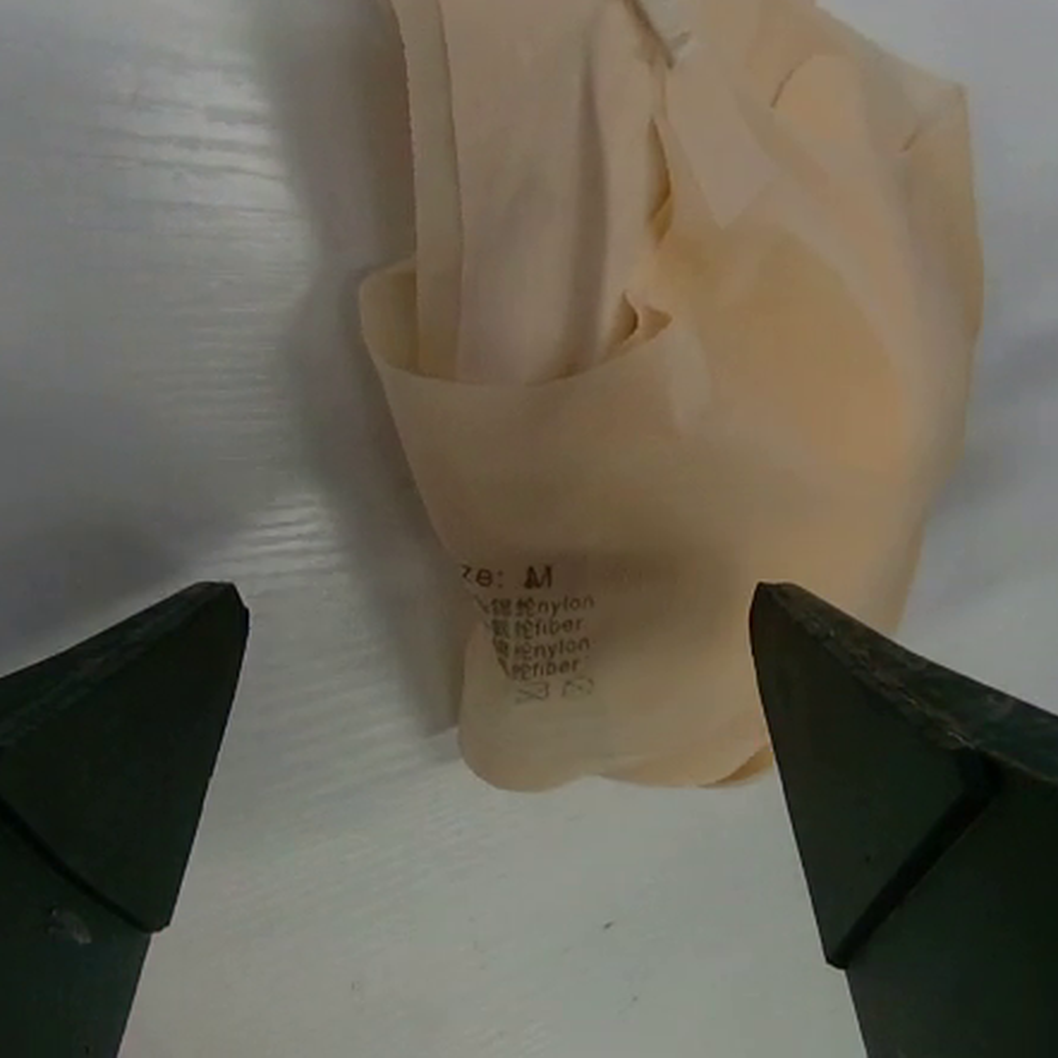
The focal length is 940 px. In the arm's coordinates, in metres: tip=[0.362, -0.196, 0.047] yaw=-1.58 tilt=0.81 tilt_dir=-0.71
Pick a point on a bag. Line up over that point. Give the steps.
Bag: at (671, 341)
Going straight down, the gripper lands at: (485, 593)
Gap right in the picture ≈ 0.025 m
Gap up in the picture ≈ 0.040 m
Picture right, in the arm's axes = (cos(yaw), sin(yaw)) = (cos(-1.58), sin(-1.58)) = (-0.009, -1.000)
Picture up, in the arm's axes = (-sin(yaw), cos(yaw)) = (1.000, -0.009)
Move = gap right × picture right + gap up × picture up = 0.025 × (-0.009, -1.000) + 0.040 × (1.000, -0.009) = (0.040, -0.025) m
Target = tip + move = (0.362, -0.196) + (0.040, -0.025) = (0.402, -0.221) m
Length of the move = √(0.040² + (-0.025)²) = 0.047 m
Lined up before moving (within 0.02 m)? 0.047 ≥ 0.02, so no
